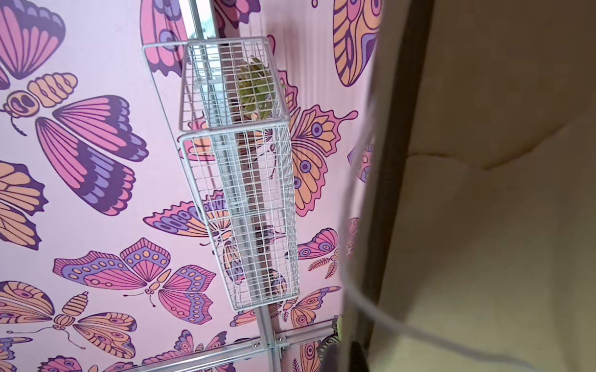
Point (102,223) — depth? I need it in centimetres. About 56.1 cm.
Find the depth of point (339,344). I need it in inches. That's 3.7 in.
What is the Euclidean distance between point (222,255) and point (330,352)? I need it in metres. They're about 0.604 m apart.
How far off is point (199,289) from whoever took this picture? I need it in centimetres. The camera is 72.4 cm from point (199,289).
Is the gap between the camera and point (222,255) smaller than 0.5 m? no
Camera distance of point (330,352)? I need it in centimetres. That's 8.9 cm.
